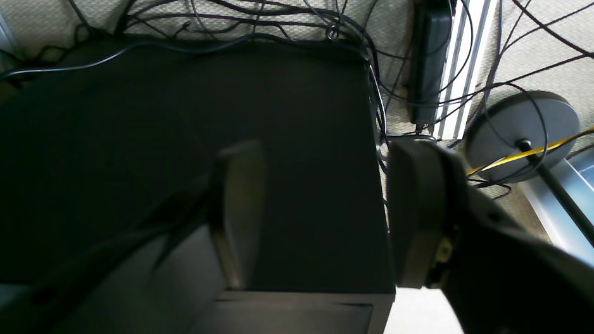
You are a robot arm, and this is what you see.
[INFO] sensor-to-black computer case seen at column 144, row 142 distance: 39.1 cm
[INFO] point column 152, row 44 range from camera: 59.4 cm
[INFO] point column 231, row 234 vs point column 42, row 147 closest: point column 231, row 234
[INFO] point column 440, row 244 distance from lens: 8.9 cm
